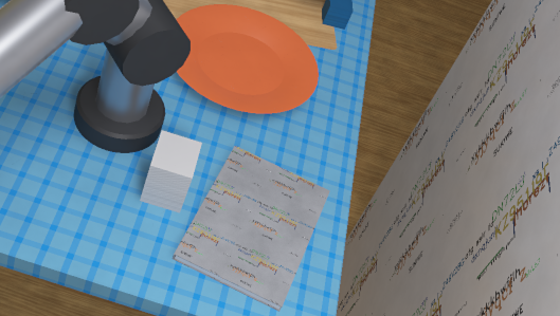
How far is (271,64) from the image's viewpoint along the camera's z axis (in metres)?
1.310

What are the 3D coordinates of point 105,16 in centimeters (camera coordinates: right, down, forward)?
(-18.5, -15.0, 91.3)

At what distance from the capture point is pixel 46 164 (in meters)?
1.065

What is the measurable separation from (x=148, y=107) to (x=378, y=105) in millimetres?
1535

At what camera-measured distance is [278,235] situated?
1.091 m

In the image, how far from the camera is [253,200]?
3.660 feet

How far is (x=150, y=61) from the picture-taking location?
1.010 metres

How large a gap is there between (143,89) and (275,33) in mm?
344

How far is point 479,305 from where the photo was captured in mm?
1168

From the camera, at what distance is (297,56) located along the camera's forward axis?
1329 millimetres

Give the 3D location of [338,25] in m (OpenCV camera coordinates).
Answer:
(0.095, -0.215, 1.425)

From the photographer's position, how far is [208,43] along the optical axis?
4.261ft

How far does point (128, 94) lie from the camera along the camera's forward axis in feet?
3.495

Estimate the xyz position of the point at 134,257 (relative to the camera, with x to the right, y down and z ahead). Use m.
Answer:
(-0.169, 0.116, 1.016)
